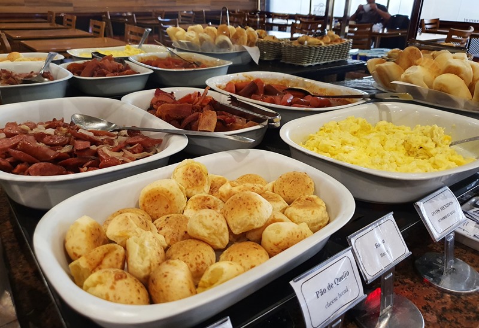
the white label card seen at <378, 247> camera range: 25.1 inches
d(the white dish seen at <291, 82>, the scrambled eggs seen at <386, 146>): 15.7 inches
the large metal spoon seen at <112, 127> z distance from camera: 33.1 inches
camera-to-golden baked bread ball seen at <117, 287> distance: 20.7 inches
